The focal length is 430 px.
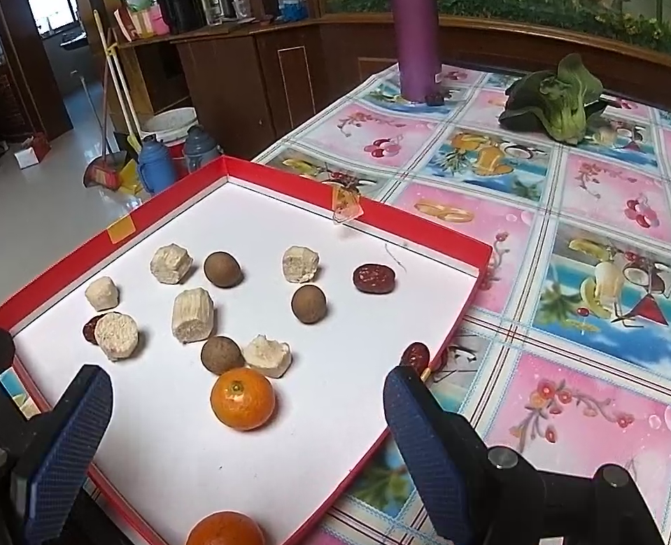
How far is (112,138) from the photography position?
2104 millimetres

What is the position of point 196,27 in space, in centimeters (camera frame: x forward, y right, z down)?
(148.8, -52.4, -100.2)

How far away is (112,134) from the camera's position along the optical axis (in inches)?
81.92

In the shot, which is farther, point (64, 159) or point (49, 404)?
point (64, 159)

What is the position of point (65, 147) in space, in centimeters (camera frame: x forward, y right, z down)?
(266.5, -198.3, -94.0)

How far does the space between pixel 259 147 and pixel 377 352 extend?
1552 mm

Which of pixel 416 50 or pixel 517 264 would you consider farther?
pixel 416 50

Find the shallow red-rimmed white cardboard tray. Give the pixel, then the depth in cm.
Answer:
(393, 230), 31.9 cm

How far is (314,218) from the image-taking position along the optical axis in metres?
0.350

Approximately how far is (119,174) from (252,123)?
2.953 ft

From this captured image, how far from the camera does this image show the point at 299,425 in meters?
0.216

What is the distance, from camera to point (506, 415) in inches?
8.47

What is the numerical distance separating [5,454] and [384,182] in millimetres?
378

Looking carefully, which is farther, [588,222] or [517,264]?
[588,222]

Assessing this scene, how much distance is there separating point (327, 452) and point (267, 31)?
146.5 cm

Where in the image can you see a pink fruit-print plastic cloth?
(624, 286)

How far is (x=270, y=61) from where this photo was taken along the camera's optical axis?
1.406m

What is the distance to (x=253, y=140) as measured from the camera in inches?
65.49

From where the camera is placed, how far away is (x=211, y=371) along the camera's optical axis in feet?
0.760
